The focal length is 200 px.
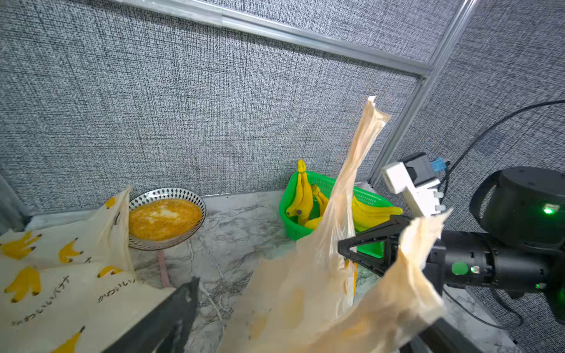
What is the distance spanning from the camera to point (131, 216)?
0.467 metres

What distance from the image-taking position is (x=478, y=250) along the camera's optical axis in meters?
0.210

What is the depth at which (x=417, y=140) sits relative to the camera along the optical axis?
2.517 feet

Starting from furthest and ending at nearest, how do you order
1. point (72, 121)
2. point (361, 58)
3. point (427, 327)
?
point (361, 58) → point (72, 121) → point (427, 327)

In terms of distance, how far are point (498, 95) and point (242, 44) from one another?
72.4 centimetres

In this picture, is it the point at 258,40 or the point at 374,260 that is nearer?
the point at 374,260

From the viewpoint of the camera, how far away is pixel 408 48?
0.630 meters

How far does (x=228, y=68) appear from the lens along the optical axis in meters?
0.512

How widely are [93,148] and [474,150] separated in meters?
1.083

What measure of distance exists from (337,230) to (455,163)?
2.119ft

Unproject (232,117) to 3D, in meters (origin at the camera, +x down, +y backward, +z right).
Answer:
(-0.175, -0.591, -0.166)

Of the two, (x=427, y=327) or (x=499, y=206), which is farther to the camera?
(x=499, y=206)

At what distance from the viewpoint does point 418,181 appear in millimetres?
230

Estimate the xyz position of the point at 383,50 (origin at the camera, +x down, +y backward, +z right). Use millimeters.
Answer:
(-374, -607, 292)

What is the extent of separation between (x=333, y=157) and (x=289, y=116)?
26.7 cm

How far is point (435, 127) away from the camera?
0.707 m

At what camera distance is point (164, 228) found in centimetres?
48.0

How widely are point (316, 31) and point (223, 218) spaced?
54.8cm

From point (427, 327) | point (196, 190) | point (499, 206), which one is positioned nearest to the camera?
point (427, 327)

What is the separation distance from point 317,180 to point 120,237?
56.1cm

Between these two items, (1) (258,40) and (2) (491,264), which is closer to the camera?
(2) (491,264)

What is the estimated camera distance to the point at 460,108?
2.100ft

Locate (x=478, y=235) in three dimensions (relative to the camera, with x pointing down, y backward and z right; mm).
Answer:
(58, -222, 213)
